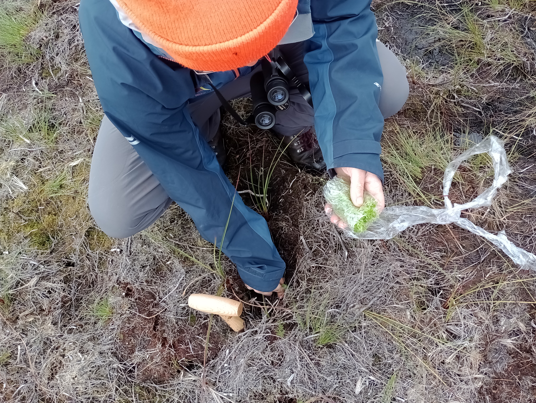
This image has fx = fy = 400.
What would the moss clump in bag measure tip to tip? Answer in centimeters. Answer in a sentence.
Judging from the image, the moss clump in bag is about 11.8 cm long.
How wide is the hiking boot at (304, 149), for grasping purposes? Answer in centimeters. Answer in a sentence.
The true width of the hiking boot at (304, 149) is 9.6 cm.
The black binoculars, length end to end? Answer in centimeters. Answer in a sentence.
Taking its longest dimension, the black binoculars measure about 14.7 cm.
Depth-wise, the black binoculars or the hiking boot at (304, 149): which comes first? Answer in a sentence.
From the camera's viewpoint, the closer of the black binoculars and the hiking boot at (304, 149) is the black binoculars.
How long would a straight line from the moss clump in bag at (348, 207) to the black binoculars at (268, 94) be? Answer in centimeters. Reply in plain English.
Straight-line distance, the moss clump in bag at (348, 207) to the black binoculars at (268, 94): 28.7 cm.
